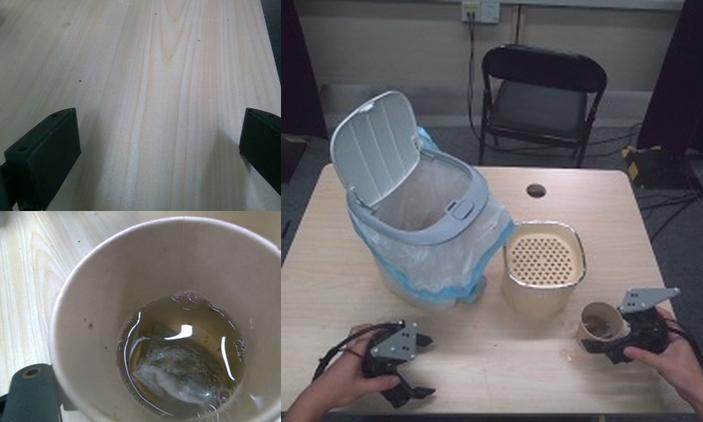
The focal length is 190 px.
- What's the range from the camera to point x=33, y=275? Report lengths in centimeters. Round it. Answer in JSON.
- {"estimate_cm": 21}
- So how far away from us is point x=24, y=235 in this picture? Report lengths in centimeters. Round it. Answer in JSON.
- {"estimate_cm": 25}
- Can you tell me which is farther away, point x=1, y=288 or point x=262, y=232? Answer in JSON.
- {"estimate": "point x=1, y=288"}
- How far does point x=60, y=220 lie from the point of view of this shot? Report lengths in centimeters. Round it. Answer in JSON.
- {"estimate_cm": 25}
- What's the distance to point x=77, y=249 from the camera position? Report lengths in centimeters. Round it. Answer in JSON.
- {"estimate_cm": 21}
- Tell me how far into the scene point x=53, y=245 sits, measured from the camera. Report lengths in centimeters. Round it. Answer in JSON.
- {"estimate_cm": 23}
